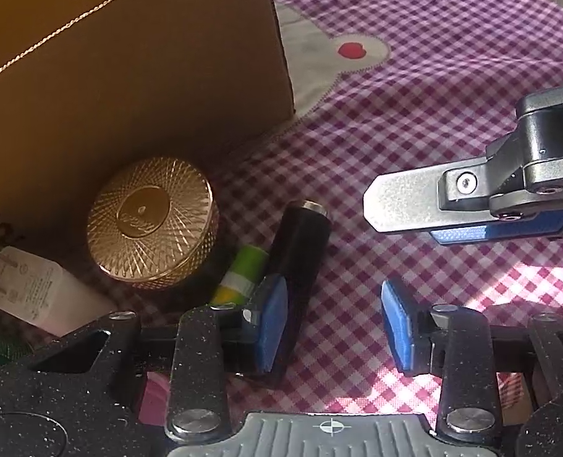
Operator: For the black cylinder near (298, 246) and the counter near (456, 67), whose distance to the camera is larger? Tell me briefly.
Robot: The counter.
Operator: Tell me the distance from the viewpoint to point (401, 301). [cm] Tell me briefly.
Robot: Roughly 12.0 centimetres.
Operator: Quick one: depth of the white plug charger near (36, 289), in cm? Tell me briefly.
Robot: Somewhere near 16.1 centimetres.
Operator: For this image, is the open cardboard box near (84, 67) less than 30 centimetres away from the camera?
Robot: Yes.
Operator: Based on this photo, what's the distance between the counter near (456, 67) and the black cylinder near (298, 246), in cm? Tell me briefly.
Robot: Estimated: 13.2 centimetres.
